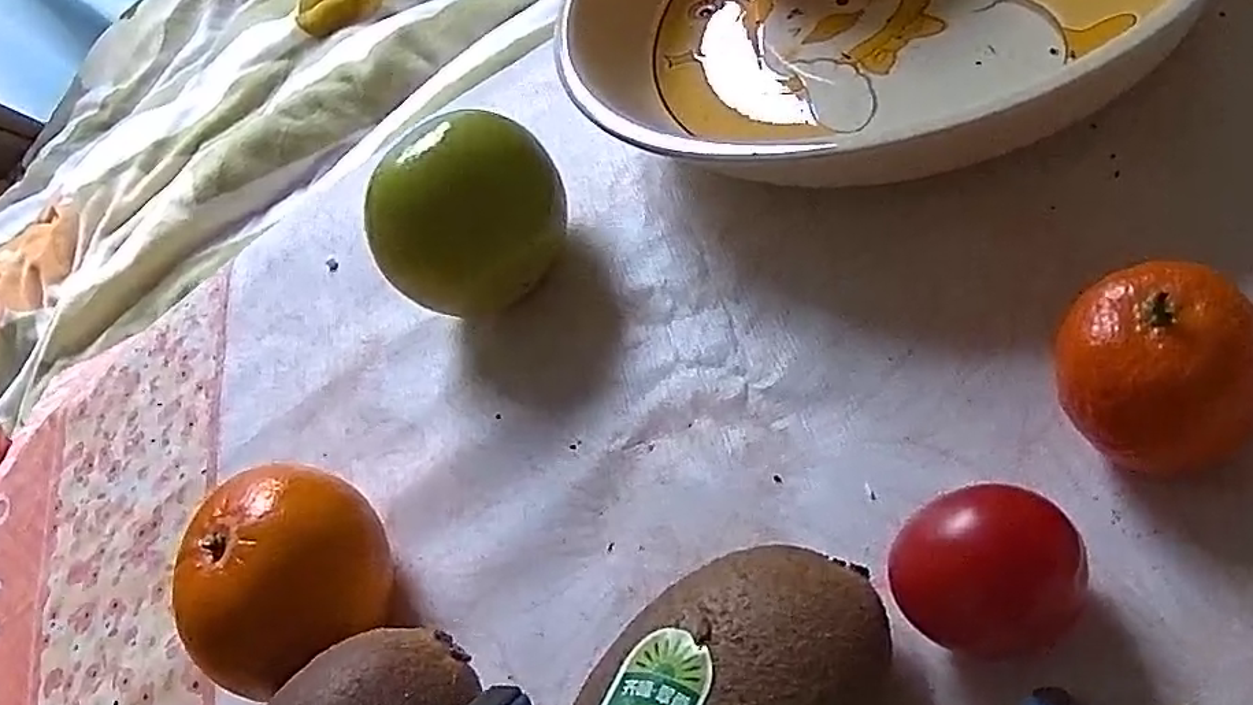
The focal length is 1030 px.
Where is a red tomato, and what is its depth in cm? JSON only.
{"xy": [986, 570], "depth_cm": 16.2}
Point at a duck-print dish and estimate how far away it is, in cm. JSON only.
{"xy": [986, 14], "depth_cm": 25.1}
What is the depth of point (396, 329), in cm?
29.6
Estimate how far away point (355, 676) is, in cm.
17.5
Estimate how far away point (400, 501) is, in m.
0.26
